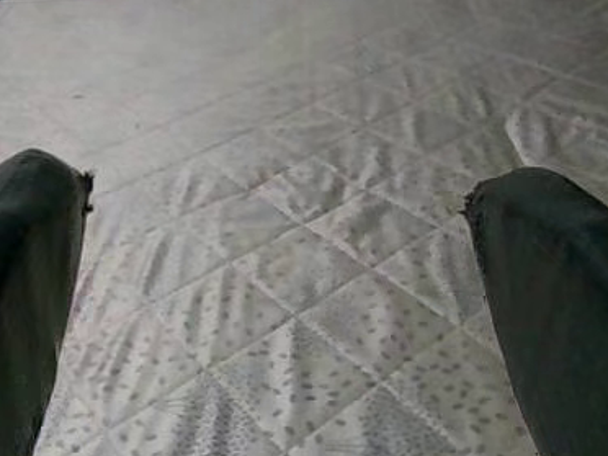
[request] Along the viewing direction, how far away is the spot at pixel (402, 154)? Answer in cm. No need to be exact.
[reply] Along the camera's viewing axis, the spot at pixel (402, 154) is 80 cm out.
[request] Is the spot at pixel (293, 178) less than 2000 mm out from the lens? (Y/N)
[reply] Y
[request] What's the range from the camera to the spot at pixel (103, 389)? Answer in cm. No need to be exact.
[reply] The spot at pixel (103, 389) sits 55 cm from the camera.
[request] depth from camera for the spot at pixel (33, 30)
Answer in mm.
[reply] The camera is separated from the spot at pixel (33, 30) by 1156 mm.
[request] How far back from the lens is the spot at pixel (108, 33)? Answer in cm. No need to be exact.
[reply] The depth of the spot at pixel (108, 33) is 112 cm.
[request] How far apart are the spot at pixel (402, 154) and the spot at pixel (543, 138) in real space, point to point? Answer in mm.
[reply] The Euclidean distance from the spot at pixel (402, 154) to the spot at pixel (543, 138) measures 164 mm.
